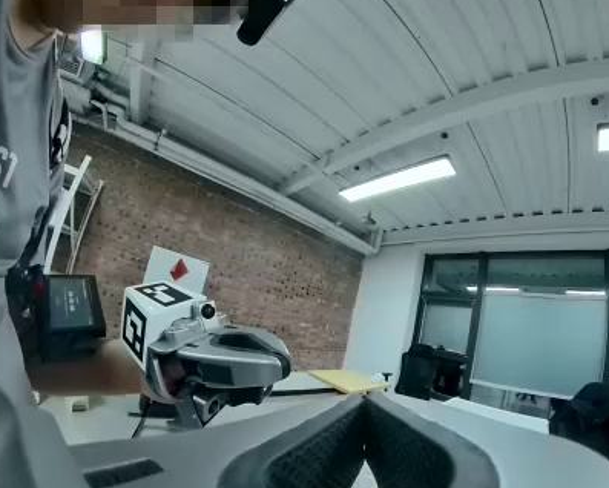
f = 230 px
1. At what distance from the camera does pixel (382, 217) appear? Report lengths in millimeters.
3502 mm
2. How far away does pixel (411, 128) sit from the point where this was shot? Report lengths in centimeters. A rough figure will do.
155 cm
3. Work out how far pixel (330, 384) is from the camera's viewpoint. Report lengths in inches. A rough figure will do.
73 in
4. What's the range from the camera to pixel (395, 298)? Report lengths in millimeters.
3463 mm
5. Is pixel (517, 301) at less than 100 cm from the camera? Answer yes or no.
no
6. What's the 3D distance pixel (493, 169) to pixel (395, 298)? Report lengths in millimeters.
2418 mm
